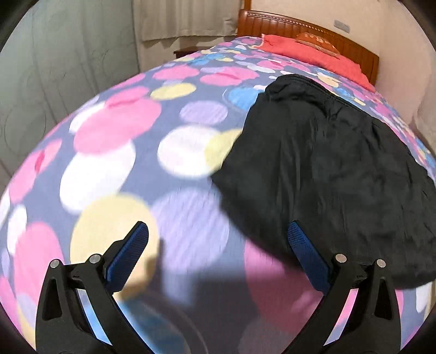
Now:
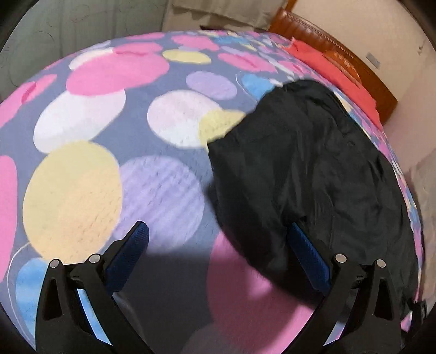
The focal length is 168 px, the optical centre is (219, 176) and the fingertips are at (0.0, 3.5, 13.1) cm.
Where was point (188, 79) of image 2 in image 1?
[182, 113]
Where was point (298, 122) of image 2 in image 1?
[282, 129]
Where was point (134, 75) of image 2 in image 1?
[134, 124]
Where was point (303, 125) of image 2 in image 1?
[288, 129]
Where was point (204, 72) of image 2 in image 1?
[193, 102]
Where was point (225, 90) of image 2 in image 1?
[217, 114]
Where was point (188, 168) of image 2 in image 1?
[207, 193]
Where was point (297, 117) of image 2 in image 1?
[280, 123]
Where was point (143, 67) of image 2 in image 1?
[139, 114]
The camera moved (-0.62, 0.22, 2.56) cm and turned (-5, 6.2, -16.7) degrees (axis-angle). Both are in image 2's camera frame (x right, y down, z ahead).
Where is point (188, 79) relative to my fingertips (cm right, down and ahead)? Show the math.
Same point in image 1: (182, 113)
Lens distortion: too large to triangulate
Estimated depth ≈ 21.6 cm
Right of the camera ≈ -4.5 cm
Down from the camera ≈ -14.4 cm
Offset = (right, down, depth) - fingertips = (-4.5, -14.4, 21.6) - (0.0, 3.5, 13.1) = (-4.5, -17.9, 8.5) cm
Would closing now pinch that exact spot? no
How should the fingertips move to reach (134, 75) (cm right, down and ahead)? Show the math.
Same point in image 1: (134, 124)
Lens distortion: too large to triangulate
Estimated depth ≈ 18.7 cm
Right of the camera ≈ -12.2 cm
Down from the camera ≈ -14.6 cm
Offset = (right, down, depth) - fingertips = (-12.2, -14.6, 18.7) - (0.0, 3.5, 13.1) = (-12.2, -18.1, 5.6) cm
Would closing now pinch that exact spot? no
